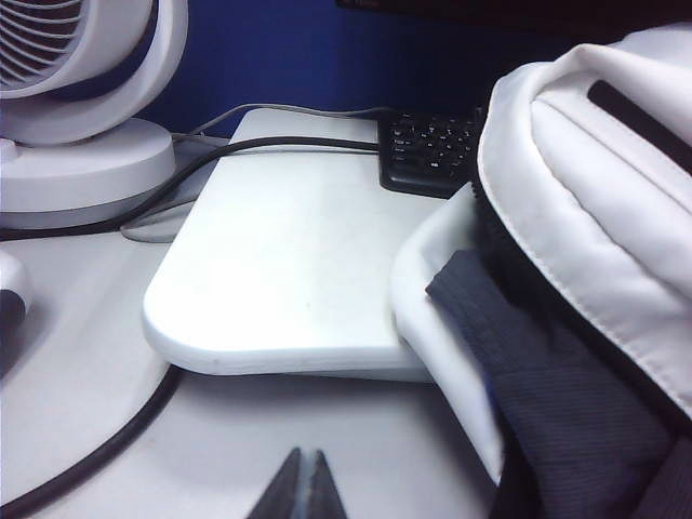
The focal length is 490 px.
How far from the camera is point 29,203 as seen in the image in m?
0.40

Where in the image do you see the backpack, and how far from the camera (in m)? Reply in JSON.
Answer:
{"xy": [595, 184], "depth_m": 0.195}

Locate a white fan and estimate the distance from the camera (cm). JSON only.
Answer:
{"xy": [76, 108], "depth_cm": 43.3}

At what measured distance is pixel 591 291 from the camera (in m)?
0.20

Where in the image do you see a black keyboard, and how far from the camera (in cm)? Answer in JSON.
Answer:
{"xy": [433, 151], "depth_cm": 49.8}

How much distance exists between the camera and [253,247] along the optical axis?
0.34 meters

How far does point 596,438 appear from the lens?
19.1cm

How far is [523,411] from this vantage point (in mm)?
202

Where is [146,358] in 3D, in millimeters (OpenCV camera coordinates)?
(-129, 61, 306)

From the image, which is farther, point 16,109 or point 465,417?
point 16,109

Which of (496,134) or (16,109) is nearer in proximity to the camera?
(496,134)

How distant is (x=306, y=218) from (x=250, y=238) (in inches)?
2.11

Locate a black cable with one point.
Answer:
[98, 455]

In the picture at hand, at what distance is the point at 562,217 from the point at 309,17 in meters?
0.49

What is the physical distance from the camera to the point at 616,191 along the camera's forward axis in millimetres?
191

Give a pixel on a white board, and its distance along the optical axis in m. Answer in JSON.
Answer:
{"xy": [282, 271], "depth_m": 0.314}

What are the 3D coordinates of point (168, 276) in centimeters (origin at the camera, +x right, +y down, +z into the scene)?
(-11.2, 0.9, 29.5)

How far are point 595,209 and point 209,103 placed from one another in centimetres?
56.0

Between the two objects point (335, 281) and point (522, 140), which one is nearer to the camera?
point (522, 140)

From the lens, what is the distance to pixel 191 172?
0.48 m

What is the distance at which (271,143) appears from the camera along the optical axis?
19.71 inches

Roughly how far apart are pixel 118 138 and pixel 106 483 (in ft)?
1.10

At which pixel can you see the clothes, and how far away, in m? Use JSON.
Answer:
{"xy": [541, 390], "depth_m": 0.203}
